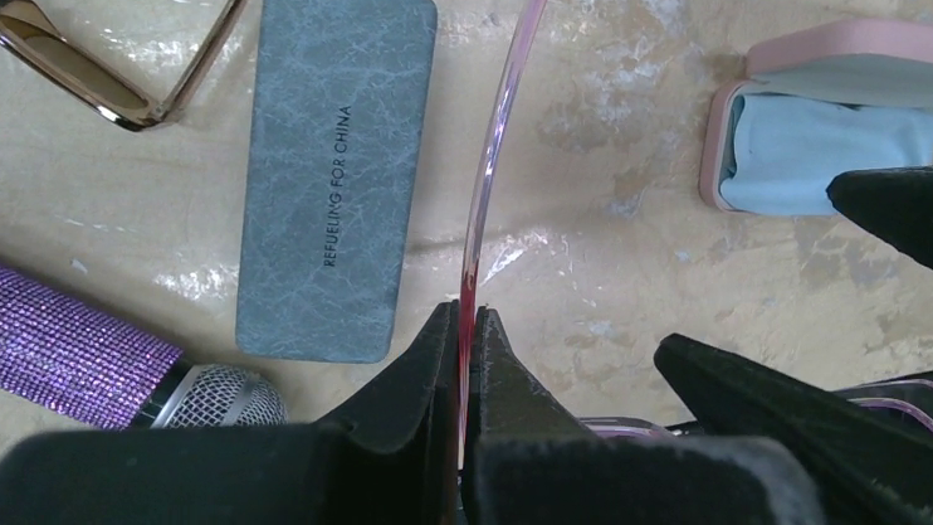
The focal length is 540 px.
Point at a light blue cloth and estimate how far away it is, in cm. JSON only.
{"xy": [805, 140], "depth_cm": 29.4}
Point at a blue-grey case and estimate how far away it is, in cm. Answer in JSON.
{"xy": [350, 27], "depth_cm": 20.7}
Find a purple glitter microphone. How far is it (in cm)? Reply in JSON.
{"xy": [43, 348], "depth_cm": 20.8}
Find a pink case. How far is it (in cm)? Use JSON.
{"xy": [856, 62], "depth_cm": 21.6}
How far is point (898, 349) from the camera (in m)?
0.35
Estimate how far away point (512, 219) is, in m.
0.28
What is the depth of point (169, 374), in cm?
22.7
